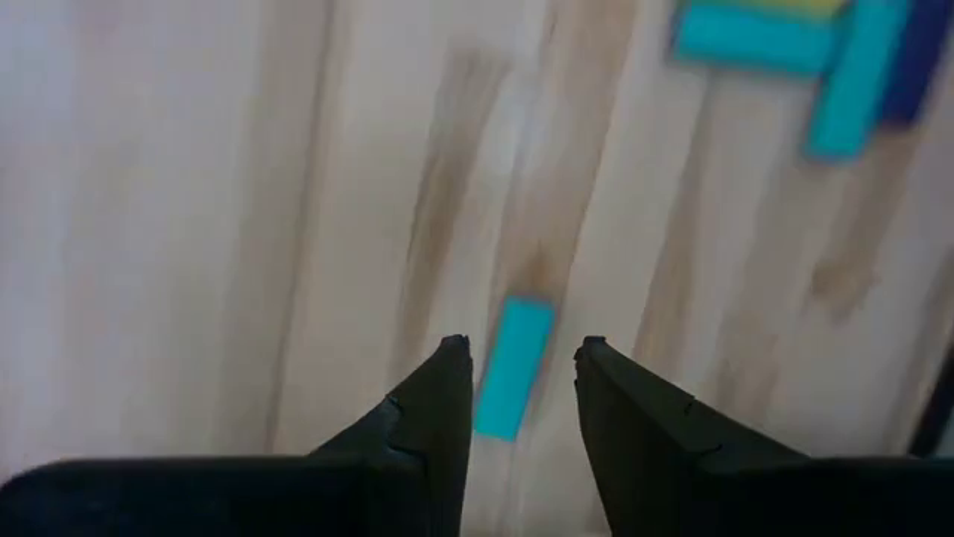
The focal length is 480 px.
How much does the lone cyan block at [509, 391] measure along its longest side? 0.078m
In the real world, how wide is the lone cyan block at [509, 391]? 0.025m
